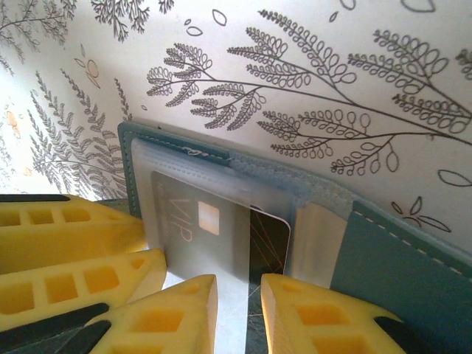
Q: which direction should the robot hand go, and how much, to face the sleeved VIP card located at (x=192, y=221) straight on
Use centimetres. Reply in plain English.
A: Approximately 1.8 centimetres left and 1.4 centimetres up.
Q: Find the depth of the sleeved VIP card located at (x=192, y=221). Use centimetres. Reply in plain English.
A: 10.3 centimetres, roughly.
